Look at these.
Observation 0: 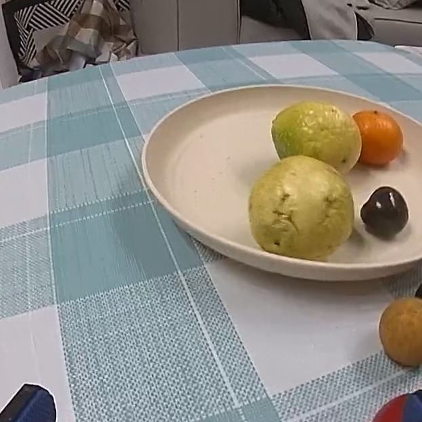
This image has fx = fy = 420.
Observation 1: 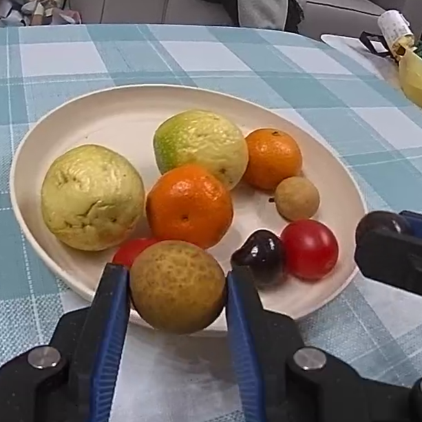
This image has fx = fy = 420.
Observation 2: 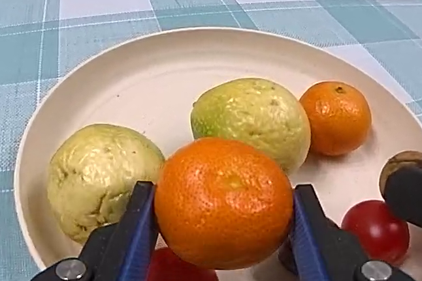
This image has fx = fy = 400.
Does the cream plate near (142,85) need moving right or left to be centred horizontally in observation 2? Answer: right
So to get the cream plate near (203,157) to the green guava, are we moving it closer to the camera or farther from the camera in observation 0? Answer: closer
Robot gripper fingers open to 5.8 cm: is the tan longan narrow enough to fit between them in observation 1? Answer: yes
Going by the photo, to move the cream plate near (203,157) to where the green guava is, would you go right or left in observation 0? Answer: right
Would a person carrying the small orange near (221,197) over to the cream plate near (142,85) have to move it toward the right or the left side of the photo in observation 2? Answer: left
